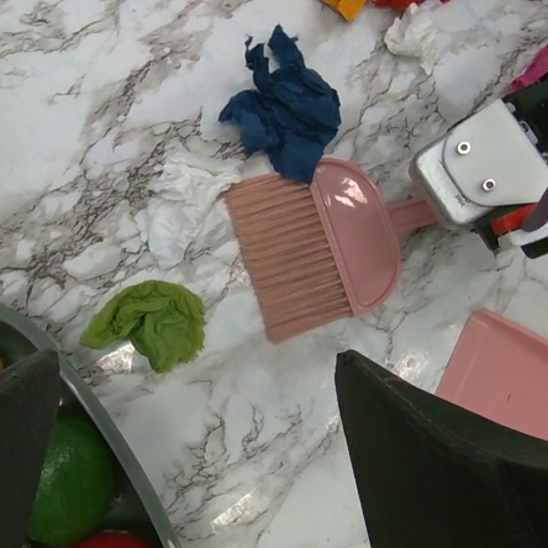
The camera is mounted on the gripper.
Q: Would the gripper still be short of the blue scrap at (286, 117) after advancing 20 cm in the direction it points?
A: yes
Q: How far is it, along the gripper's heading, from the fingertips to the pink dustpan at (506, 375) in cm? Leave out the unit.
A: 10.6
Q: Would the green scrap at (158, 314) remain out ahead of the end effector after it moves 30 cm forward?
A: no
